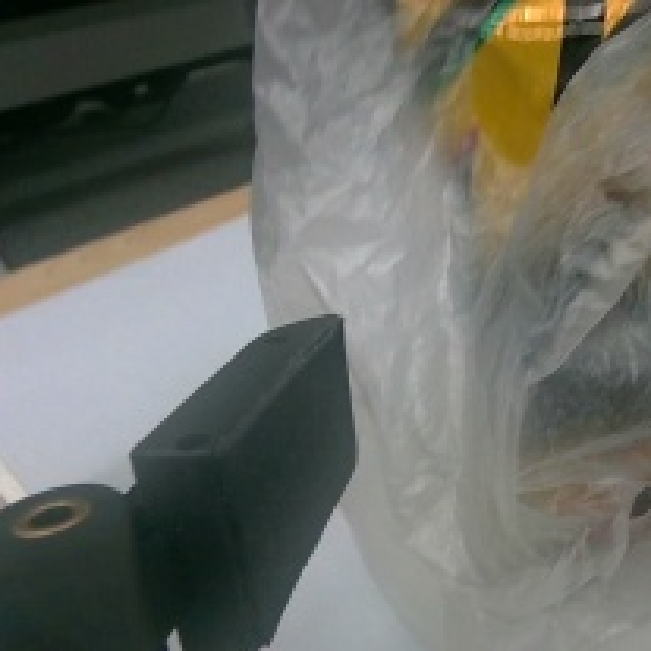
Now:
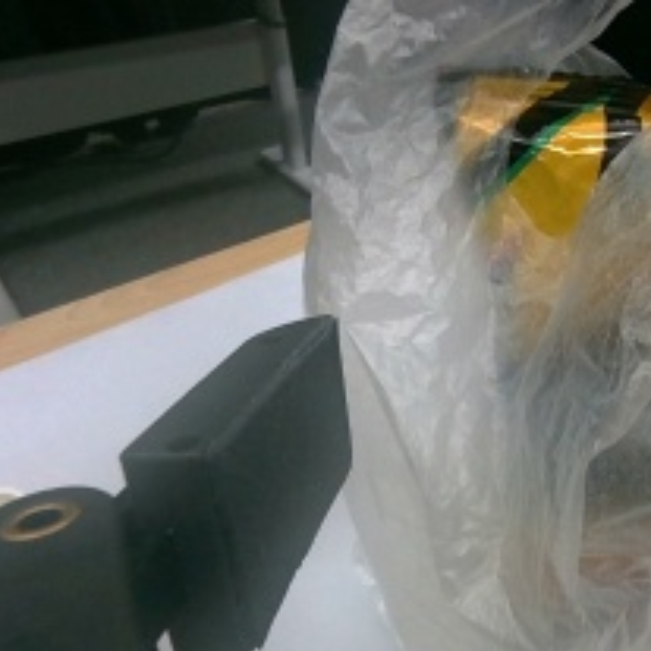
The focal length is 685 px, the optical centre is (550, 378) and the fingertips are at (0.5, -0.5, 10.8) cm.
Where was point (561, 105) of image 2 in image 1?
out of view
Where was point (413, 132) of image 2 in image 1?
[366, 40]
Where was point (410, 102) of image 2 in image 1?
[362, 5]
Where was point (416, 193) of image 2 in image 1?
[371, 109]
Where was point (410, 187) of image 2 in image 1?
[364, 101]
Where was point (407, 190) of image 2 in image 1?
[361, 105]
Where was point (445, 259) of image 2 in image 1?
[401, 184]
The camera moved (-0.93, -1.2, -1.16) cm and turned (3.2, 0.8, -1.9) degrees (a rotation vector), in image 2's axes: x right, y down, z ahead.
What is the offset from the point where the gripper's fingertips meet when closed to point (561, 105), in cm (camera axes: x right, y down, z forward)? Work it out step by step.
Same point in image 1: out of view, so can't triangulate
Depth by eye ≈ 15.0 cm
Right of the camera = (x - centre x) * depth / focal length = (561 - 550) * 15.0 / 685 = 0.2 cm
Down from the camera = (y - centre y) * depth / focal length = (105 - 378) * 15.0 / 685 = -6.0 cm
Offset = (right, down, depth) - fingertips = (0.2, -6.0, 15.0) - (0.5, -0.5, 10.8) = (-0.3, -5.5, 4.2) cm
Between the fingers? no
